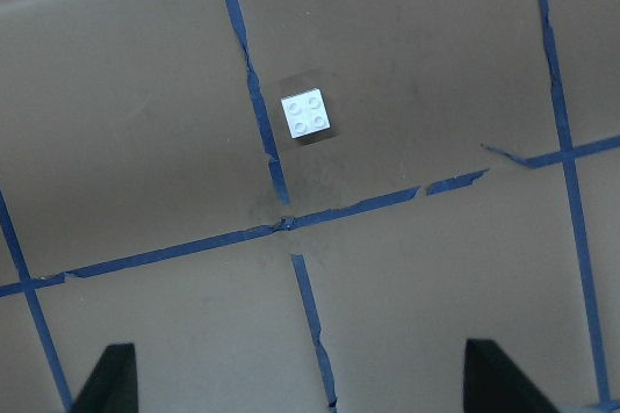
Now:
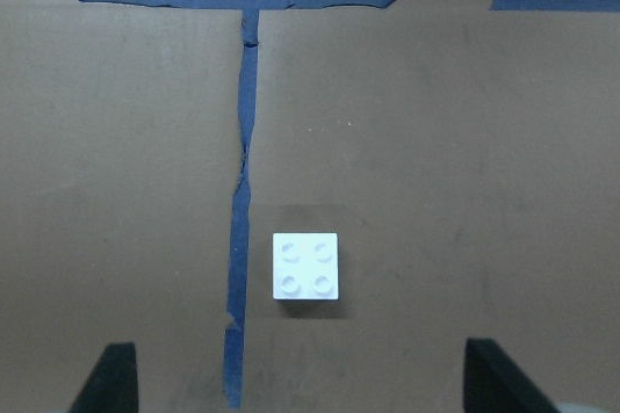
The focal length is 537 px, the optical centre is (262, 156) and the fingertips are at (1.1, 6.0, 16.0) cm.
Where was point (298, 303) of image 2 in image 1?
[307, 136]
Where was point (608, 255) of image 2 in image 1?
[485, 50]
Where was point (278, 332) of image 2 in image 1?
[299, 155]
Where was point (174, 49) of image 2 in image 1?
out of view
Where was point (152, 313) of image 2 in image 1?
[222, 168]
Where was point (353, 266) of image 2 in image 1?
[334, 104]
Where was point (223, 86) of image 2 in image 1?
[217, 11]
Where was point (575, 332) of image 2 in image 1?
[472, 102]
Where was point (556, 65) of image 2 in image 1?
out of view
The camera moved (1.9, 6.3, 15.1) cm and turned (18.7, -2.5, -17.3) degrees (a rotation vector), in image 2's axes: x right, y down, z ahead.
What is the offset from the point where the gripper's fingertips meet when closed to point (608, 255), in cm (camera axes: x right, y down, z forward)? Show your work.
Same point in image 1: (485, 50)
Lens distortion: small
Without the rotation = (485, 50) rotated by (-18.7, 2.5, 17.3) degrees = (511, 301)
Shift in x = 511 - 608 = -97 px
Pixels from centre = 511 - 262 = 249 px
Depth = (focal length × move right - pixels from centre × move ahead) / shift = (537 × 1.9 - 249 × 15.1) / (-97) = (1020.3 - 3759.9) / (-97) = -2739.6 / (-97) = 28.2 cm
Right of the camera = (x - centre x) × depth / focal length = (608 - 262) × 28.2 / 537 = 18.2 cm
Down from the camera = (y - centre y) × depth / focal length = (255 - 156) × 28.2 / 537 = 5.2 cm
Offset = (right, down, depth) - fingertips = (18.2, 5.2, 28.2) - (1.1, 6.0, 16.0) = (17.1, -0.8, 12.2) cm
Between the fingers? no
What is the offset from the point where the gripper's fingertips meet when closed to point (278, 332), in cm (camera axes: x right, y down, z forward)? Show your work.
Same point in image 1: (299, 155)
Lens distortion: small
Without the rotation = (299, 155) rotated by (-18.7, 2.5, 17.3) degrees = (296, 350)
Shift in x = 296 - 278 = 18 px
Pixels from centre = 296 - 262 = 34 px
Depth = (focal length × move right - pixels from centre × move ahead) / shift = (537 × 1.9 - 34 × 15.1) / 18 = (1020.3 - 513.4) / 18 = 506.9 / 18 = 28.2 cm
Right of the camera = (x - centre x) × depth / focal length = (278 - 262) × 28.2 / 537 = 0.8 cm
Down from the camera = (y - centre y) × depth / focal length = (332 - 156) × 28.2 / 537 = 9.2 cm
Offset = (right, down, depth) - fingertips = (0.8, 9.2, 28.2) - (1.1, 6.0, 16.0) = (-0.3, 3.2, 12.2) cm
Between the fingers? no
